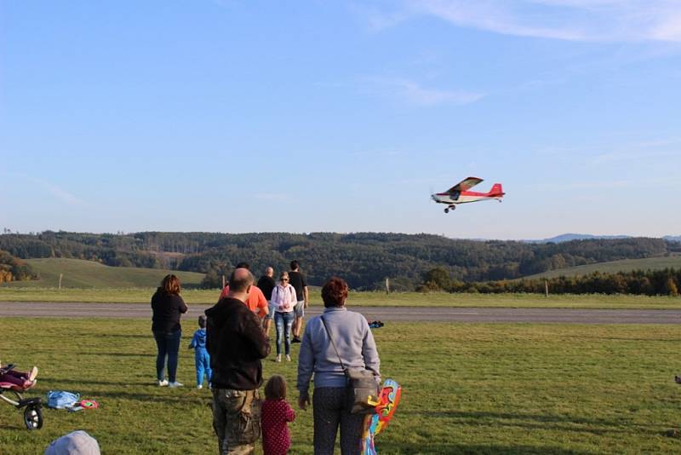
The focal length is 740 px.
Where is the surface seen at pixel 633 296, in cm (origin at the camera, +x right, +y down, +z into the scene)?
(1671, 390, 4206)

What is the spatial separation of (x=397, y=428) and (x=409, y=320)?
1578cm

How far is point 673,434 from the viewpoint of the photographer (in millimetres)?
8648

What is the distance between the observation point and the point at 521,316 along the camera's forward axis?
1077 inches

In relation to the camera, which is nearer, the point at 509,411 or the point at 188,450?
the point at 188,450

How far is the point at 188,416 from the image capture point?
9.44m

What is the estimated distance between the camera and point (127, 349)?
16141 millimetres

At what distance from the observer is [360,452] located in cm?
591

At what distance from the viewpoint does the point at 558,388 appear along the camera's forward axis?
11.7m

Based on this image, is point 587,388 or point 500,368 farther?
point 500,368

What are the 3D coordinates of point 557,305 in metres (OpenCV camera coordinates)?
(10.13, 3.63, 34.38)

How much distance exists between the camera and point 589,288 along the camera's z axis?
1976 inches

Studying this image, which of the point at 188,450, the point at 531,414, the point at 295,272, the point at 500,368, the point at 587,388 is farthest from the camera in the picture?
the point at 295,272

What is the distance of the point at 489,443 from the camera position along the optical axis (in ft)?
27.0

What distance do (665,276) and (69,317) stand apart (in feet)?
134

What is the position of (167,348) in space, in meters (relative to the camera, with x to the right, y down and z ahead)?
(-2.63, 1.83, 11.20)

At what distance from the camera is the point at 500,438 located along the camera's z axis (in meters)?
8.45

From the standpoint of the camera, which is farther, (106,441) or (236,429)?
(106,441)

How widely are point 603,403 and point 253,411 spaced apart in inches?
252

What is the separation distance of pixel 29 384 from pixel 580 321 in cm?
2044

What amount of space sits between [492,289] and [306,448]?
46.2 metres

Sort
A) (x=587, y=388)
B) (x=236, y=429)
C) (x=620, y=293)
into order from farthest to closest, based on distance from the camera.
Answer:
(x=620, y=293) > (x=587, y=388) > (x=236, y=429)

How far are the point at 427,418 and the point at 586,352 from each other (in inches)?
328
